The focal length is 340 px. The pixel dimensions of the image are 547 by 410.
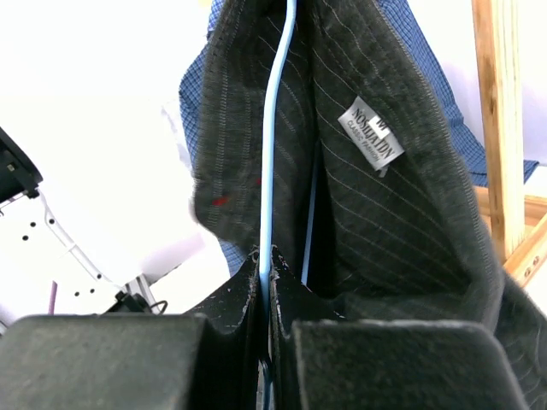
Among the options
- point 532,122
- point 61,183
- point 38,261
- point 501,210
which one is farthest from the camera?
point 61,183

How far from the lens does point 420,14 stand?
0.673 m

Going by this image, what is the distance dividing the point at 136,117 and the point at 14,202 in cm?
38.5

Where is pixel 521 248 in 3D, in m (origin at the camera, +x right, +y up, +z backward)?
(0.315, -0.052, -0.420)

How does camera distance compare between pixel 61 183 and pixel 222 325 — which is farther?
pixel 61 183

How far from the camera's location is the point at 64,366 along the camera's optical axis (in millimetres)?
31

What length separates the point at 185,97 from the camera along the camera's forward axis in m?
0.464

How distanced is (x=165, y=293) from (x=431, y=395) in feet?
2.553

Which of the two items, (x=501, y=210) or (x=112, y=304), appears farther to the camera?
(x=112, y=304)

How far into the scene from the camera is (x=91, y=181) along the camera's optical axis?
0.737m

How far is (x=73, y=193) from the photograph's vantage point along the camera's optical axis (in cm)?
72.7

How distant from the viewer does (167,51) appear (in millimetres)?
750

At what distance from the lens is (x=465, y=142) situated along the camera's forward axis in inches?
27.23

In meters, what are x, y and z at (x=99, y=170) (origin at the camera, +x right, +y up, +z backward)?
(-0.387, 0.083, -0.740)

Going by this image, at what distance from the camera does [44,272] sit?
0.452 m

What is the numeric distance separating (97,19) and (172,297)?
59.2 centimetres

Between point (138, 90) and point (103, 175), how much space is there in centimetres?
20.6

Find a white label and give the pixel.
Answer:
[373,137]
